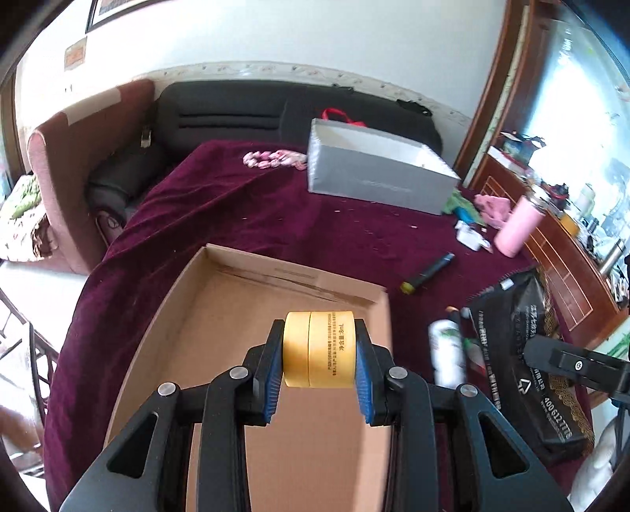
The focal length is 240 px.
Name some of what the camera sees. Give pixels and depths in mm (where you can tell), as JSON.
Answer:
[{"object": "black bag", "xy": [523, 354]}, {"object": "grey open box", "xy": [378, 173], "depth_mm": 381}, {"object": "small yellow round jar", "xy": [319, 348], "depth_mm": 101}, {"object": "open brown cardboard box", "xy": [188, 315], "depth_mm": 213}, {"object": "pink bottle", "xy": [520, 225], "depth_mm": 377}, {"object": "black sofa", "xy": [236, 114], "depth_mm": 1081}]

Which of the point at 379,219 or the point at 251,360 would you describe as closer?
the point at 251,360

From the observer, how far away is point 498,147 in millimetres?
965

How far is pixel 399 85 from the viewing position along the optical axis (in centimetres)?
118.6

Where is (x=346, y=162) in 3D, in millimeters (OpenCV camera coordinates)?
(49, -168, 365)

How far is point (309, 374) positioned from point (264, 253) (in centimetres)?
21.4

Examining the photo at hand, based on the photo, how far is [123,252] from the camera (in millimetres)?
226

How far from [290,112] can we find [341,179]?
996 mm

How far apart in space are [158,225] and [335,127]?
0.409 metres

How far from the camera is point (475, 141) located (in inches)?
48.15

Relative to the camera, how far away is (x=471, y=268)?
366 millimetres

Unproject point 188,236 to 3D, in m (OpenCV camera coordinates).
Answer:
(-0.166, -0.039, 0.280)

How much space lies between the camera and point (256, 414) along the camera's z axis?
0.206 feet

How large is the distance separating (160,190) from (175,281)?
198 millimetres

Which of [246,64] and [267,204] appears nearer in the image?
[267,204]

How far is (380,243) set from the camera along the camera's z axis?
0.356 metres

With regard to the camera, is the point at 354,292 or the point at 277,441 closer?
the point at 277,441

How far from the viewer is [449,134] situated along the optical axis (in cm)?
142.9
